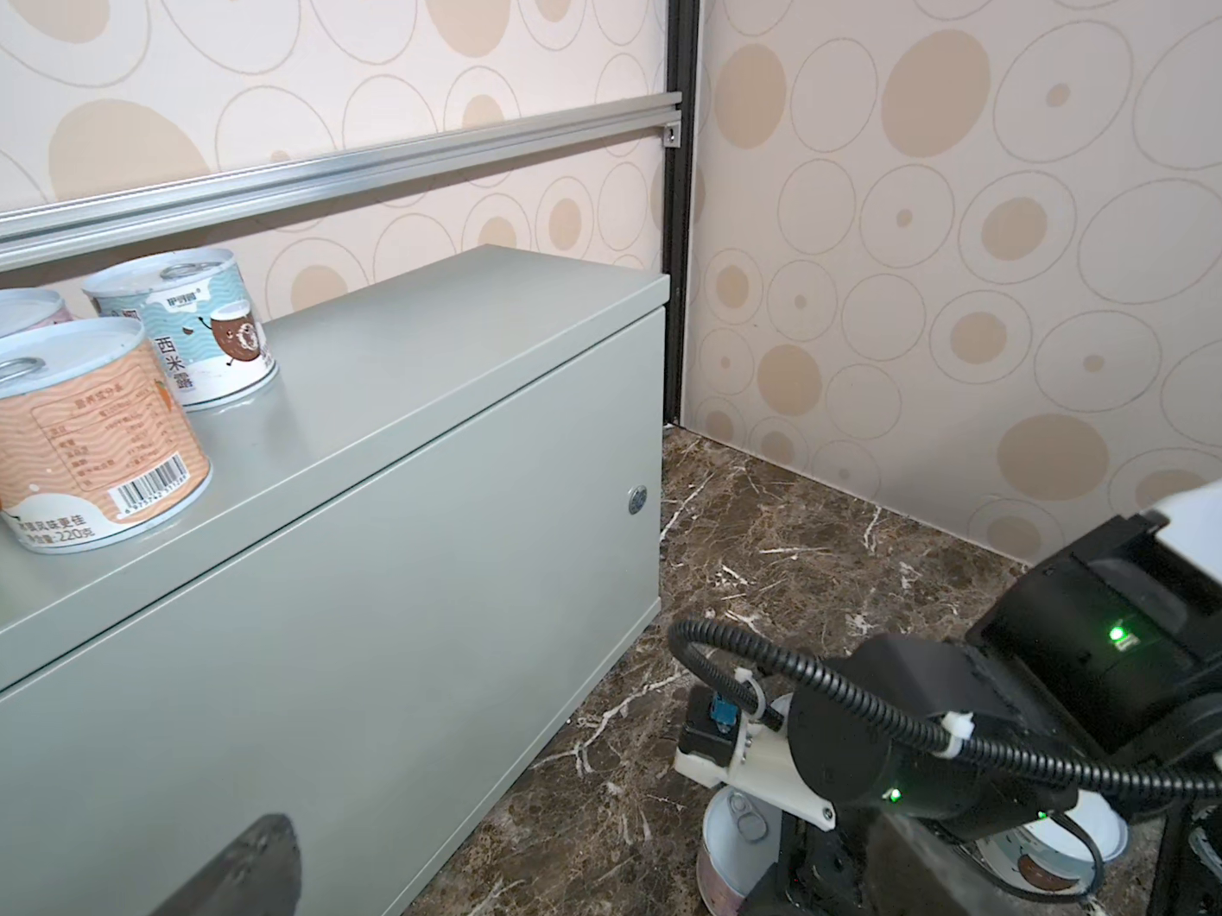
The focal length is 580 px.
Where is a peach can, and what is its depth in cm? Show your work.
Position in the image: (53, 409)
Edge pixels: (11, 336), (112, 542)
Span in the image = sqrt((112 - 11)**2 + (542 - 336)**2) = 229 px
True span ~ 8.8 cm
Distance from the camera = focal length * true span / span in the image = 580 * 8.8 / 229 = 22.3 cm
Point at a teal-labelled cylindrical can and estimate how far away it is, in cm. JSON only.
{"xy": [180, 290], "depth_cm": 29.6}
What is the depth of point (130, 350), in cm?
22.1
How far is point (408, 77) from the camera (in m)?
0.56
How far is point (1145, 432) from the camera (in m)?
0.61
